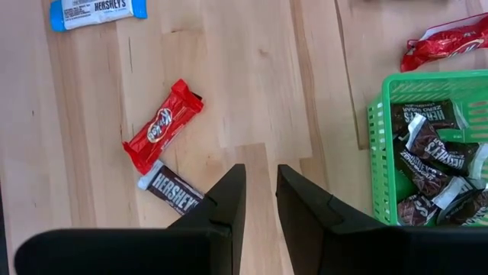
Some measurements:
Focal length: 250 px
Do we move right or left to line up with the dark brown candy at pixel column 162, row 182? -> left
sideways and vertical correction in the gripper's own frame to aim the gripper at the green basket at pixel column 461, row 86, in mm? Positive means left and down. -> -163, -23
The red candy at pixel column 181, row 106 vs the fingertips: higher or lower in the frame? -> higher
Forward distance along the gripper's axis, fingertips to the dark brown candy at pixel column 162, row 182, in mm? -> 110
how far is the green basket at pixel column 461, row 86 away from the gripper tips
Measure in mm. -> 194
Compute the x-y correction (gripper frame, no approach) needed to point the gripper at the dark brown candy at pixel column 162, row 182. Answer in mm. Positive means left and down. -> 88, 69
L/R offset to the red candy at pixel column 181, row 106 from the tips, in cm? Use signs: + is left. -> 6.9
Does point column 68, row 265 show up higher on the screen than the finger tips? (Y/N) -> N
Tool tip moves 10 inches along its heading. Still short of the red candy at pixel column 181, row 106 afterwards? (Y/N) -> N
